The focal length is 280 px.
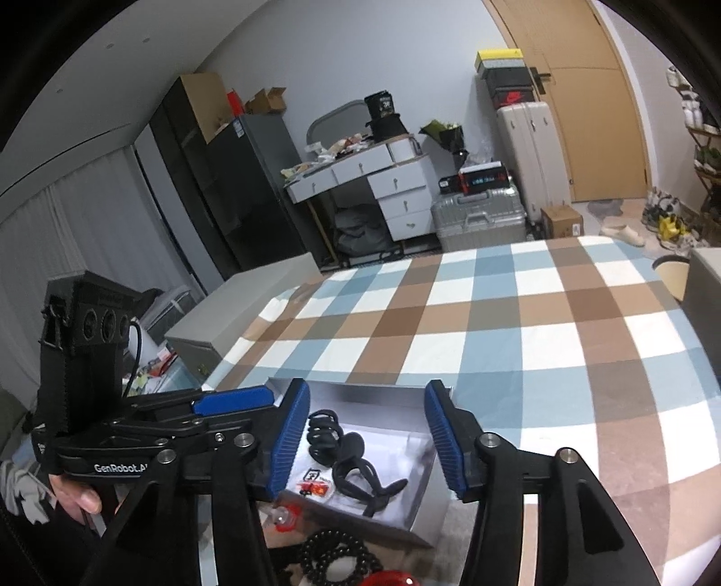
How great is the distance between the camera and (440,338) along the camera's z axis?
31.1cm

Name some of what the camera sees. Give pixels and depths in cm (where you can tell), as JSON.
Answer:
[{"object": "round white badge", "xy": [314, 486], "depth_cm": 19.5}, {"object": "black bead bracelet", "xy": [340, 561]}, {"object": "open grey box", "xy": [433, 505], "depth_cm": 12.7}]

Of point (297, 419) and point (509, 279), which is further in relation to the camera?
point (509, 279)

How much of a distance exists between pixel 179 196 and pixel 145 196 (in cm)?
66.7

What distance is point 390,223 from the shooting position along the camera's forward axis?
5.597 ft

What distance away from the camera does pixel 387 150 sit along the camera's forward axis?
54.90 inches

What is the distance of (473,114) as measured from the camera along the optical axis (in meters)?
1.420

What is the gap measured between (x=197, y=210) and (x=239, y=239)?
2.137 feet

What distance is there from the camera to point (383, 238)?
1874 mm

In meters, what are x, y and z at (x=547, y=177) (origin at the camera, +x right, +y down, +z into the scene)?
(0.944, -0.716, 1.115)

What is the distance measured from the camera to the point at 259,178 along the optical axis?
5.740 ft

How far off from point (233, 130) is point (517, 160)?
1.905 m

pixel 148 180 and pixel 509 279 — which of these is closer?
pixel 509 279

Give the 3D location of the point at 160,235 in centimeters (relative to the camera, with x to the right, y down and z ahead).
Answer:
(-251.5, -93.5, 256.4)

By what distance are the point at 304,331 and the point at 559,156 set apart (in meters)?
1.495

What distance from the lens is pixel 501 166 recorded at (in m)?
1.053

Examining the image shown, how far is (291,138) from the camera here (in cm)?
195.0

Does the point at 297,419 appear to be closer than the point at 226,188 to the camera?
Yes
